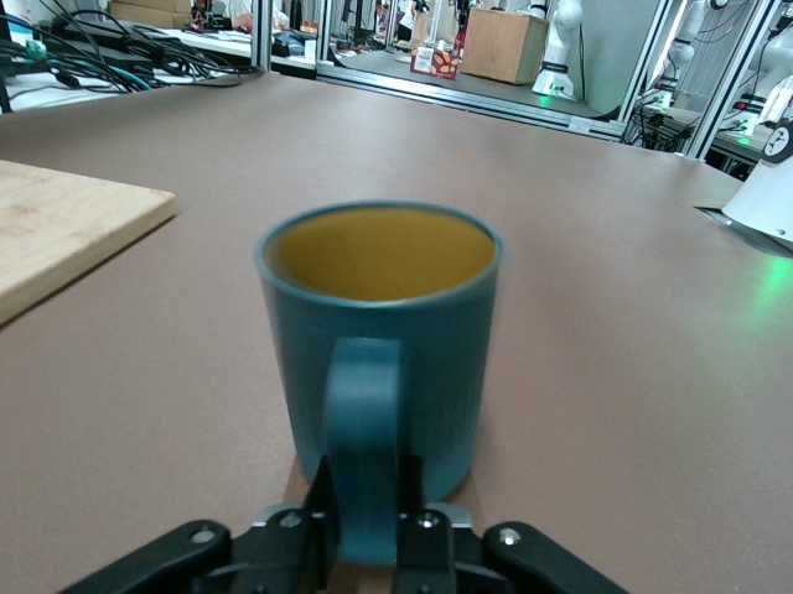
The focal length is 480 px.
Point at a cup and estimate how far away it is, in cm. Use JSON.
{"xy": [381, 287], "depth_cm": 19.8}
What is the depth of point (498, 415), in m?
0.24
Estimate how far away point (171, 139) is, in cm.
57.9
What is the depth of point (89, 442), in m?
0.19
